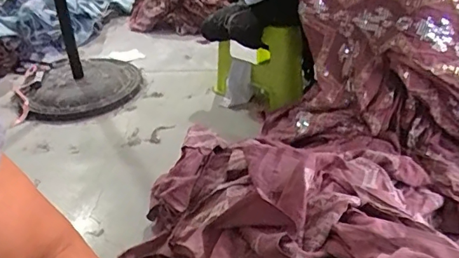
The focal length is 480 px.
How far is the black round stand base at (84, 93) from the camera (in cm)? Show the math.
Edge pixels: (28, 99), (142, 77)
Physical size ≈ 38.7 cm
Size in pixels = √((142 − 28)² + (99 − 77)²) = 116 px
Distance = focal length × physical size ÷ size in pixels = 480 × 38.7 ÷ 116 = 160.1 cm
